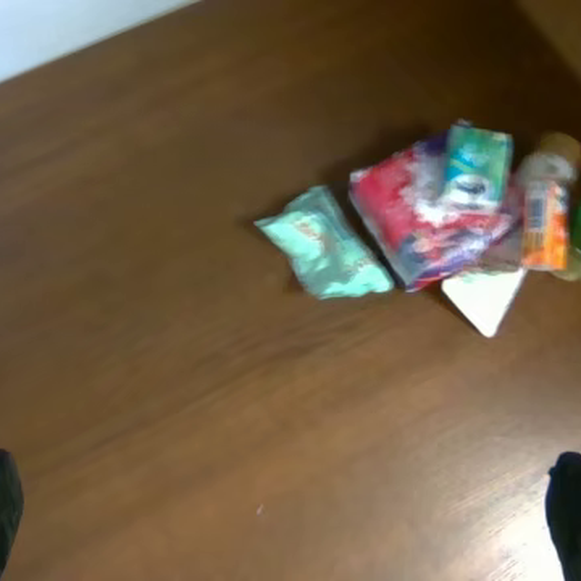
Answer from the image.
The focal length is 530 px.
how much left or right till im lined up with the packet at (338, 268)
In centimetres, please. right by 5cm
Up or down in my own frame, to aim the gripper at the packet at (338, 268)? down
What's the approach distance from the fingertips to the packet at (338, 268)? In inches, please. 15in
